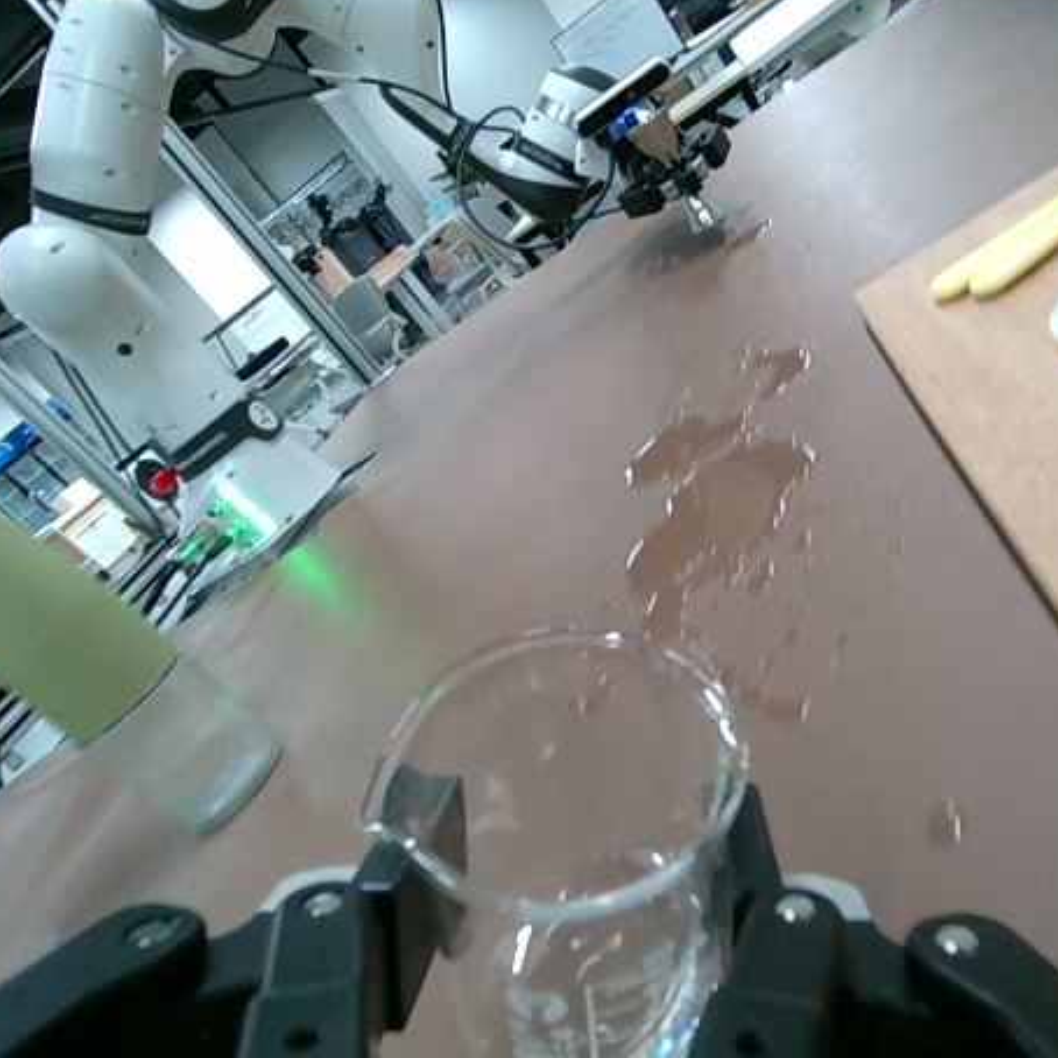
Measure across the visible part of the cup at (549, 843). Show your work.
True size ≈ 4.7 cm
Opposite edges: (397, 843), (723, 843)
Apparent size = 723 - 397 = 326 px
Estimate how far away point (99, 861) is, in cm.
58.0
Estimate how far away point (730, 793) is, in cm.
13.5
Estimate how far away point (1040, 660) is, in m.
0.251
